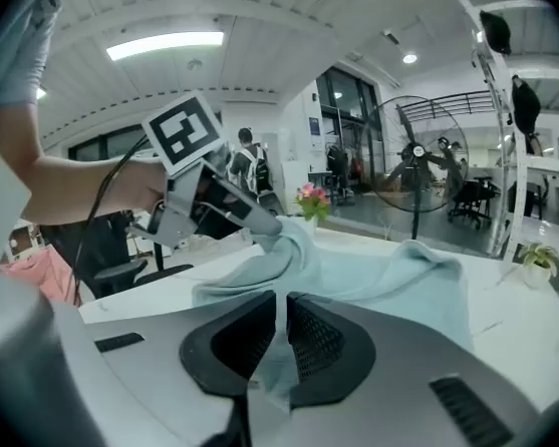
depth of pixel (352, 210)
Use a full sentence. The camera sees pixel (352, 210) at a depth of 2.619m.
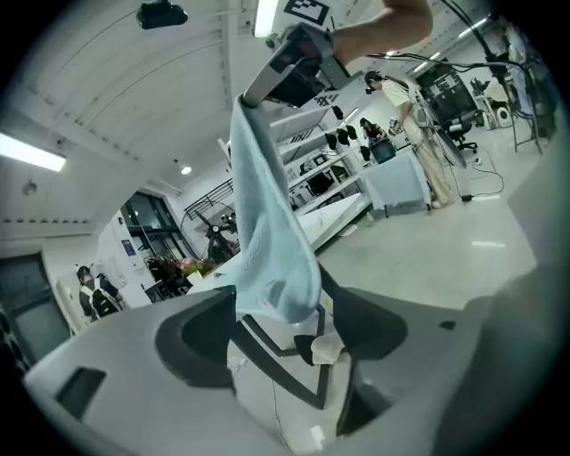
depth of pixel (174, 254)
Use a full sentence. The camera sees pixel (174, 254) at a depth of 4.371m.
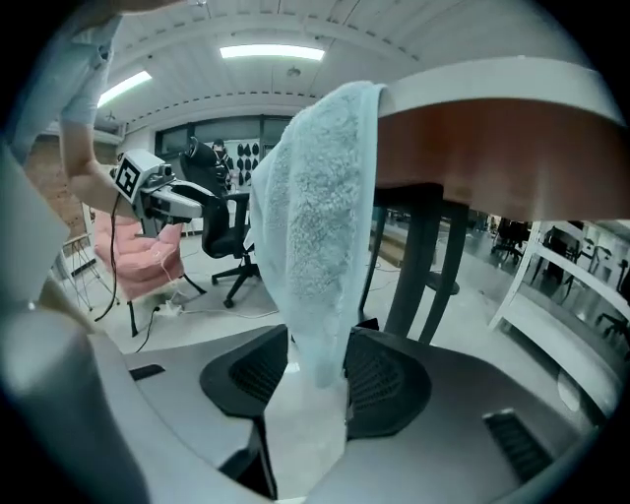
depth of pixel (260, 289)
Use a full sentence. The camera sees pixel (260, 289) at a depth of 1.131m.
